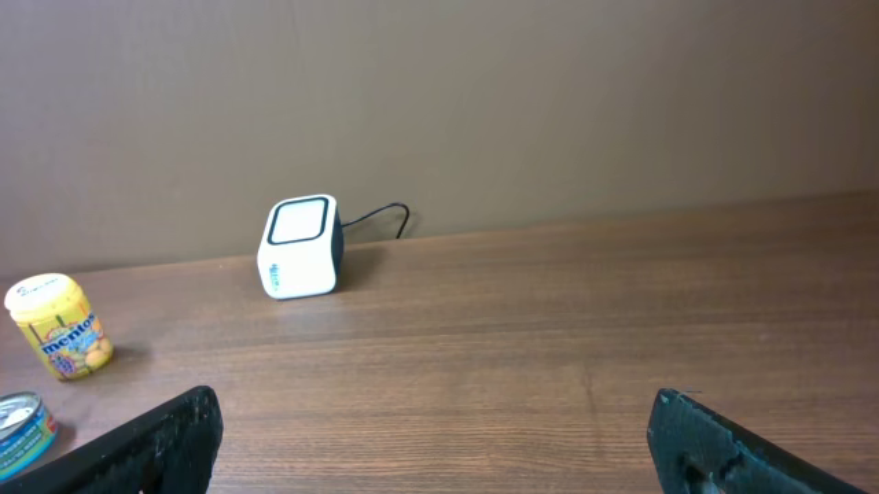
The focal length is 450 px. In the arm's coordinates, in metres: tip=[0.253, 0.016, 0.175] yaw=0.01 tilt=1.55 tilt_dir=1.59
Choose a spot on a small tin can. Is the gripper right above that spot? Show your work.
Small tin can: at (29, 427)
Going straight down, the gripper lands: below the picture
Offset right in the picture: about -0.350 m
Offset up in the picture: about 0.181 m
Picture right, in the arm's axes = (cos(yaw), sin(yaw)) = (cos(0.01), sin(0.01)) = (1.000, 0.010)
Picture up, in the arm's axes = (-sin(yaw), cos(yaw)) = (-0.010, 1.000)
Move = offset right * picture right + offset up * picture up = -0.350 * (1.000, 0.010) + 0.181 * (-0.010, 1.000) = (-0.352, 0.177) m
New position = tip + move = (0.253, 0.016) + (-0.352, 0.177) = (-0.099, 0.193) m
Length of the move = sqrt((-0.352)^2 + 0.177^2) = 0.394 m
Lined up (within 0.02 m)? 0.394 >= 0.02, so no
